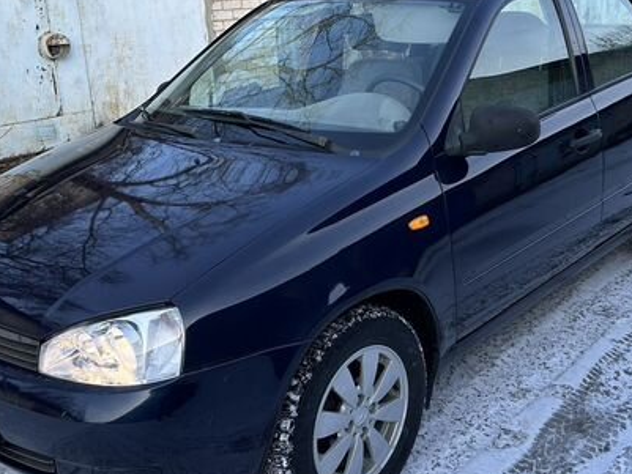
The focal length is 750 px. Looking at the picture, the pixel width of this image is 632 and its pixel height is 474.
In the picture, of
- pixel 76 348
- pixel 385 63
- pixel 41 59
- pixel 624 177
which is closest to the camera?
pixel 76 348

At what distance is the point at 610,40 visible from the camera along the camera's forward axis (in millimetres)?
3662

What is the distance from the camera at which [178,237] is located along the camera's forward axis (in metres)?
2.23

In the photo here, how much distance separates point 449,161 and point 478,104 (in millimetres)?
324

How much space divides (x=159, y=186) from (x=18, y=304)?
0.61 m

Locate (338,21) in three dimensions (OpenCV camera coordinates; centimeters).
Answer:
(10, -94, 320)

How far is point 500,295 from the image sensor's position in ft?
9.69

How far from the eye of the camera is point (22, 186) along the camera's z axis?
287cm

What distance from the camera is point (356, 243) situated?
2.29 m

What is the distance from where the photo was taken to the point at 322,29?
3.21 m

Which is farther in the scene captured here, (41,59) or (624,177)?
(41,59)

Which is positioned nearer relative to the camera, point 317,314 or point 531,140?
point 317,314

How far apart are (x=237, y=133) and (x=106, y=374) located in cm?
114

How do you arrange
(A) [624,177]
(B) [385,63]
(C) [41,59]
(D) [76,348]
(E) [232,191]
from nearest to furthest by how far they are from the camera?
(D) [76,348] < (E) [232,191] < (B) [385,63] < (A) [624,177] < (C) [41,59]

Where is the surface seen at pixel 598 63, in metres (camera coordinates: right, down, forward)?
(1.36, -0.84, 3.48)

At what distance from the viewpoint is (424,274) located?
8.25ft

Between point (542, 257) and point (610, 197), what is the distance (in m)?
0.63

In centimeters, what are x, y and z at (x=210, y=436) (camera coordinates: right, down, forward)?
(-28, 53, 209)

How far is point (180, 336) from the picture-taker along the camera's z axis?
201 cm

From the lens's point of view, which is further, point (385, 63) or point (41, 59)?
point (41, 59)

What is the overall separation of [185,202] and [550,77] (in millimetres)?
1761

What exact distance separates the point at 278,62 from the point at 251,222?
121 cm

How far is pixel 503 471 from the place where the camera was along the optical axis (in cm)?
269
